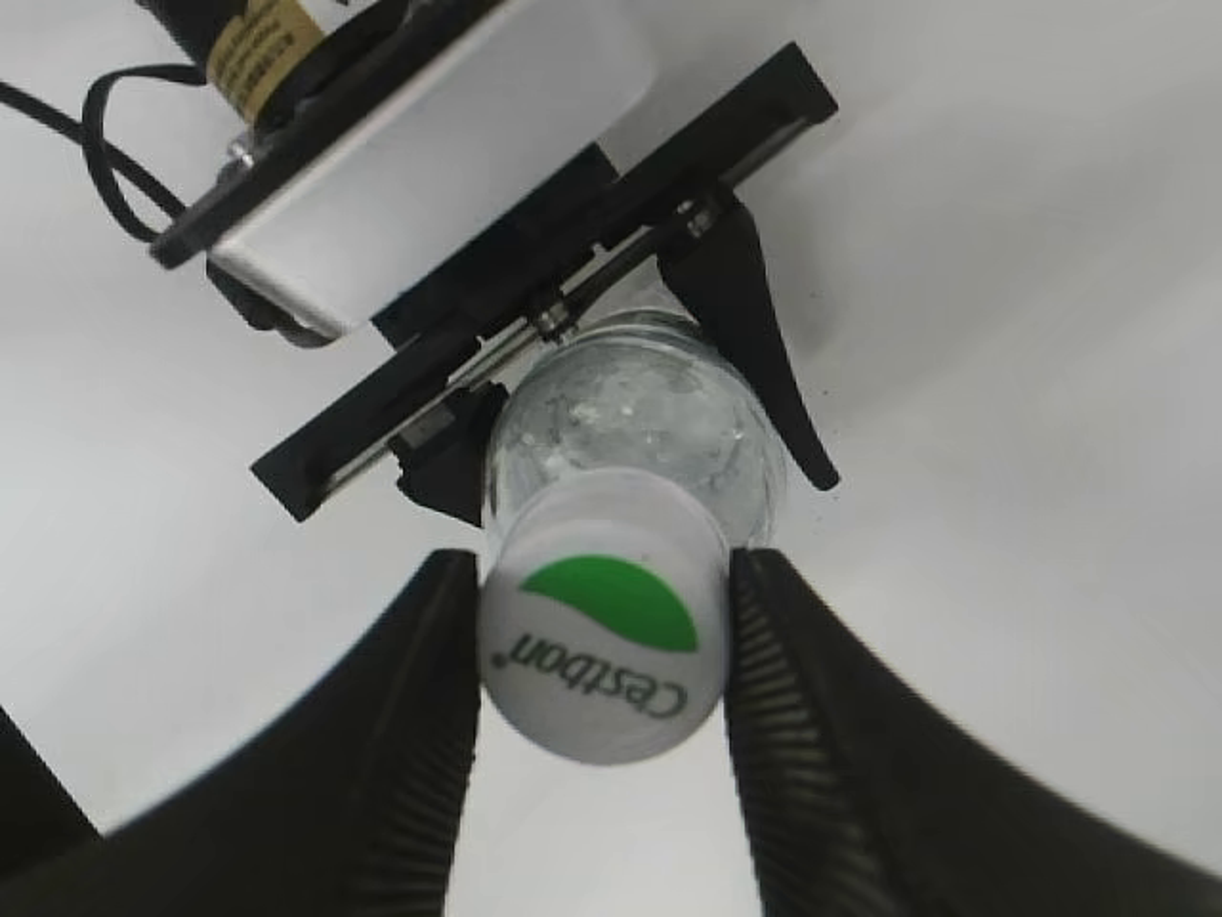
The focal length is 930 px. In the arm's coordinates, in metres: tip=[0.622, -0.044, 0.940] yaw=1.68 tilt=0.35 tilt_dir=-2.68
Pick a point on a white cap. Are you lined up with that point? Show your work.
White cap: pixel (604, 646)
Going straight down, the gripper lands at: (606, 620)
Gap right in the picture ≈ 0.002 m
Gap up in the picture ≈ 0.003 m
Picture right, in the arm's axes = (cos(yaw), sin(yaw)) = (cos(1.68), sin(1.68)) = (-0.109, 0.994)
Picture up, in the arm's axes = (-sin(yaw), cos(yaw)) = (-0.994, -0.109)
Move = gap right × picture right + gap up × picture up = 0.002 × (-0.109, 0.994) + 0.003 × (-0.994, -0.109) = (-0.003, 0.002) m
Target = tip + move = (0.622, -0.044) + (-0.003, 0.002) = (0.619, -0.042) m
Length of the move = √((-0.003)² + 0.002²) = 0.004 m
Lined up (within 0.02 m)? 0.004 < 0.02, so yes
